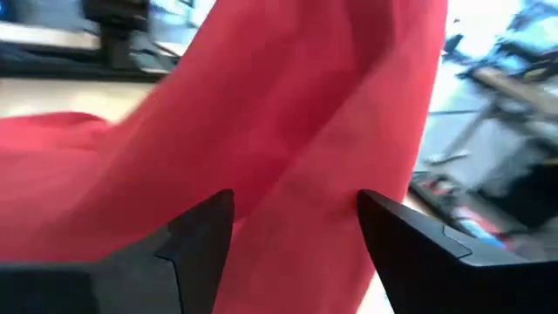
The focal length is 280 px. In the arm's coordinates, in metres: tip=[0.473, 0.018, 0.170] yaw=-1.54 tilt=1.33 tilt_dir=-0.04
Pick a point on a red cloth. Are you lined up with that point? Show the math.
Red cloth: at (231, 134)
Spot straight below the gripper: (303, 208)
Offset right in the image ~ -0.034 m
Offset up in the image ~ 0.040 m
Image right, in the arm's axes = (cos(yaw), sin(yaw)) = (cos(-1.54), sin(-1.54)) = (0.031, -1.000)
Image up, in the arm's axes = (-sin(yaw), cos(yaw)) = (1.000, 0.031)
Move = offset right * image right + offset up * image up = -0.034 * (0.031, -1.000) + 0.040 * (1.000, 0.031) = (0.039, 0.035) m
Goal = tip + move = (0.473, 0.018) + (0.039, 0.035) = (0.512, 0.053) m
Length of the move = sqrt(0.039**2 + 0.035**2) = 0.052 m
Lined up (within 0.02 m)? 0.052 >= 0.02, so no
